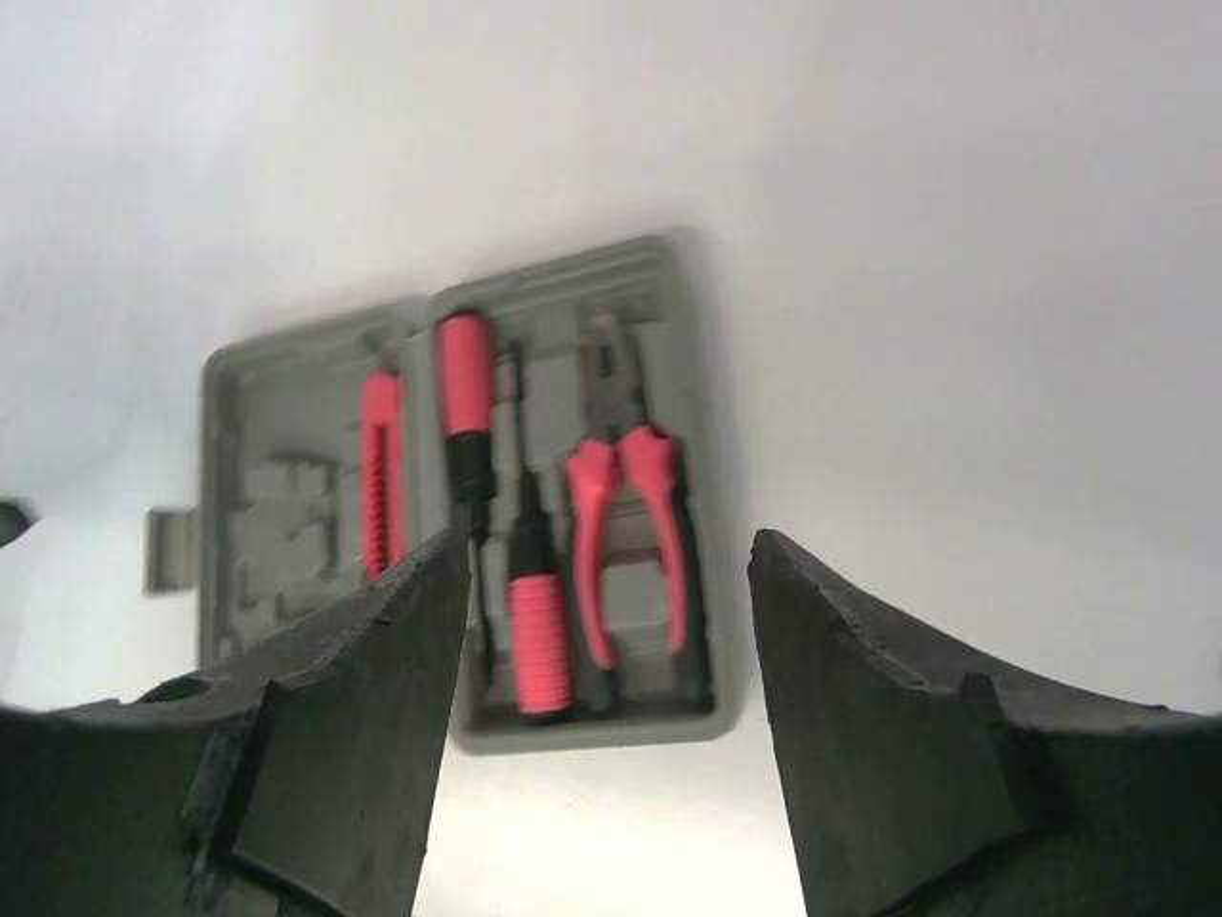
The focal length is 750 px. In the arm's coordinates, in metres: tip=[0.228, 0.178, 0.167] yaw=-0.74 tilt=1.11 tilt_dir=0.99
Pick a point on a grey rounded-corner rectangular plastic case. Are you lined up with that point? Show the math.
Grey rounded-corner rectangular plastic case: at (270, 549)
Going straight down, the gripper lands at: (723, 568)
Error right in the picture ≈ -0.223 m
Error up in the picture ≈ 0.013 m
Picture right, in the arm's axes = (cos(yaw), sin(yaw)) = (cos(-0.74), sin(-0.74)) = (0.738, -0.674)
Picture up, in the arm's axes = (-sin(yaw), cos(yaw)) = (0.674, 0.738)
Move = error right × picture right + error up × picture up = -0.223 × (0.738, -0.674) + 0.013 × (0.674, 0.738) = (-0.156, 0.160) m
Target = tip + move = (0.228, 0.178) + (-0.156, 0.160) = (0.072, 0.338) m
Length of the move = √((-0.156)² + 0.160²) = 0.223 m
Lined up (within 0.02 m)? 0.223 ≥ 0.02, so no
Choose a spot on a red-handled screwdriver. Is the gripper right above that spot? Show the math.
Red-handled screwdriver: at (537, 597)
Going straight down, the gripper lands at: (723, 568)
Error right in the picture ≈ -0.075 m
Error up in the picture ≈ -0.010 m
Picture right, in the arm's axes = (cos(yaw), sin(yaw)) = (cos(-0.74), sin(-0.74)) = (0.738, -0.674)
Picture up, in the arm's axes = (-sin(yaw), cos(yaw)) = (0.674, 0.738)
Move = error right × picture right + error up × picture up = -0.075 × (0.738, -0.674) + (-0.010) × (0.674, 0.738) = (-0.062, 0.043) m
Target = tip + move = (0.228, 0.178) + (-0.062, 0.043) = (0.166, 0.221) m
Length of the move = √((-0.062)² + 0.043²) = 0.075 m
Lined up (within 0.02 m)? 0.075 ≥ 0.02, so no
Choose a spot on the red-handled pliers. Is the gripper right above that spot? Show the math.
Red-handled pliers: at (621, 440)
Going straight down, the gripper lands at: (723, 568)
Error right in the picture ≈ -0.041 m
Error up in the picture ≈ 0.052 m
Picture right, in the arm's axes = (cos(yaw), sin(yaw)) = (cos(-0.74), sin(-0.74)) = (0.738, -0.674)
Picture up, in the arm's axes = (-sin(yaw), cos(yaw)) = (0.674, 0.738)
Move = error right × picture right + error up × picture up = -0.041 × (0.738, -0.674) + 0.052 × (0.674, 0.738) = (0.005, 0.066) m
Target = tip + move = (0.228, 0.178) + (0.005, 0.066) = (0.233, 0.244) m
Length of the move = √(0.005² + 0.066²) = 0.066 m
Lined up (within 0.02 m)? 0.066 ≥ 0.02, so no
